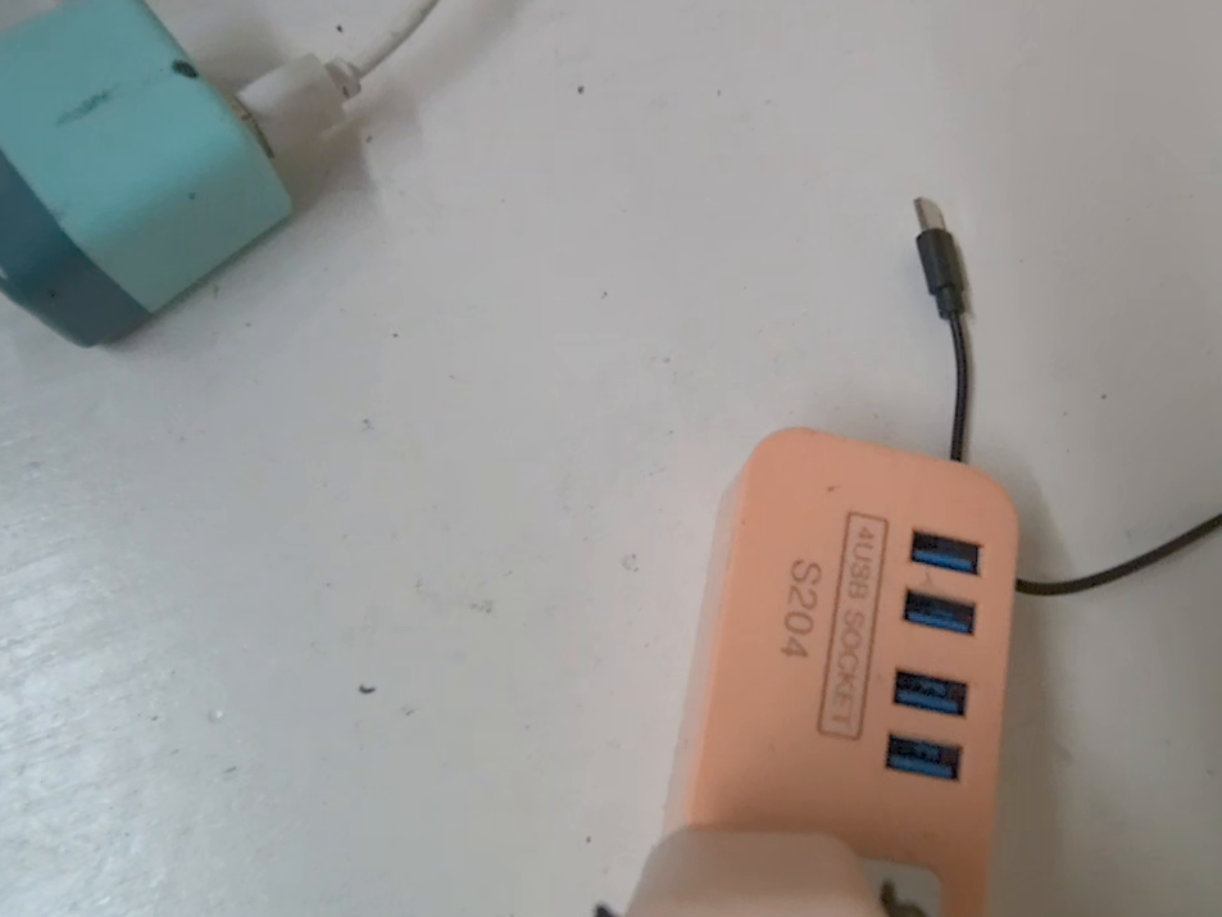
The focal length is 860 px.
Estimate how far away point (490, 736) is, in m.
0.156
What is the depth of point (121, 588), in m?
0.152
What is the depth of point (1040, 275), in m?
0.196
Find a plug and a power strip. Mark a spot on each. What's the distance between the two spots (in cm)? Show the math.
Plug: at (82, 158), depth ≈ 14.2 cm
Power strip: at (852, 661), depth ≈ 14.0 cm
Difference in the image plane ≈ 14.8 cm
Depth difference = 14.2 − 14.0 = 0.2 cm
Distance = √(difference in the image plane² + depth difference²) = √(14.8² + 0.2²) = 14.8 cm
